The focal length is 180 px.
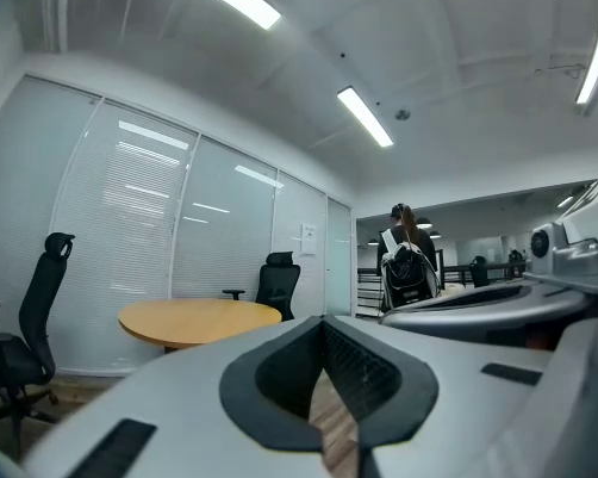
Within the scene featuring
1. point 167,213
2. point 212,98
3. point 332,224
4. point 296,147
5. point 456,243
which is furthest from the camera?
point 456,243

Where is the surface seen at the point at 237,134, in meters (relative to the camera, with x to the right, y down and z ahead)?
(-0.787, -1.285, 1.976)

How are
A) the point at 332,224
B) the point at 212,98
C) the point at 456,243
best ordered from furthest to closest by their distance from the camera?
the point at 456,243
the point at 332,224
the point at 212,98

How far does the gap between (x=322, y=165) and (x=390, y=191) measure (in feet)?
4.797

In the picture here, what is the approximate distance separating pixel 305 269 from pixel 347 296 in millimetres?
1234

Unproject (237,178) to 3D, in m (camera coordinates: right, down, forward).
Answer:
(-0.715, -0.689, 1.957)

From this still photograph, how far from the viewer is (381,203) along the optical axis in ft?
10.867

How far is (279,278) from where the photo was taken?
1863 millimetres

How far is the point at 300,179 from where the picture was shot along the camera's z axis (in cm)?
264.0

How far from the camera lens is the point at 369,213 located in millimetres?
3478

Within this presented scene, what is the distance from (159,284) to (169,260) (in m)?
0.226

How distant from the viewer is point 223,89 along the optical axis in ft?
5.917

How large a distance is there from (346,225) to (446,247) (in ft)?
13.748

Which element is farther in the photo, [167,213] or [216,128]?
[216,128]

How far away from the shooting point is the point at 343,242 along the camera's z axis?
3336 mm

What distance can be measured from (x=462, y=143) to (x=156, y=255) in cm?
461.5

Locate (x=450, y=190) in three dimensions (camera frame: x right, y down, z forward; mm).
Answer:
(2584, -803, 2369)

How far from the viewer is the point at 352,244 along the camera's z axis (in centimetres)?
350.5

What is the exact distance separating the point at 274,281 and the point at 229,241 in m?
0.633

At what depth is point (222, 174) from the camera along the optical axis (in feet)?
5.996

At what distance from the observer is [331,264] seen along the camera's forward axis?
3007mm

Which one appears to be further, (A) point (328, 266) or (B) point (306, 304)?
(A) point (328, 266)

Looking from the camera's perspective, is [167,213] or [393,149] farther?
[393,149]
